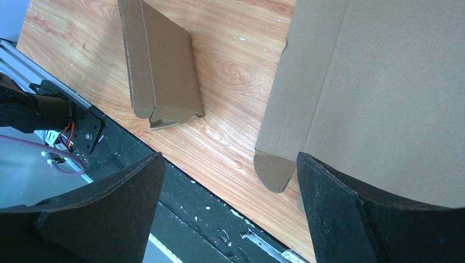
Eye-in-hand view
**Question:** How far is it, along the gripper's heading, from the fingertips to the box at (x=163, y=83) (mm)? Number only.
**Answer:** 130

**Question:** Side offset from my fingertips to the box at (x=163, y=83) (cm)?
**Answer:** left 7.0

